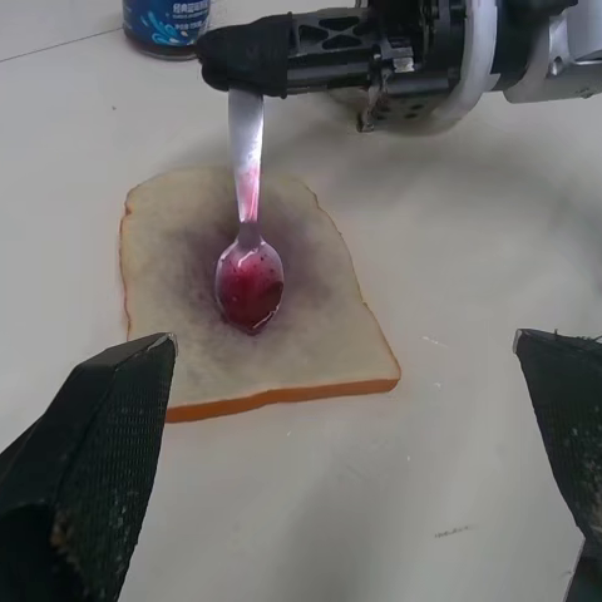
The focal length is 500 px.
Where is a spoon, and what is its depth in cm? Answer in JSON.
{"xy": [250, 282], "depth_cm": 19.5}
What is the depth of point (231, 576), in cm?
16.0
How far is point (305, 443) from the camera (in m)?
0.192
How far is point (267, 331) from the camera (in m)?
0.200
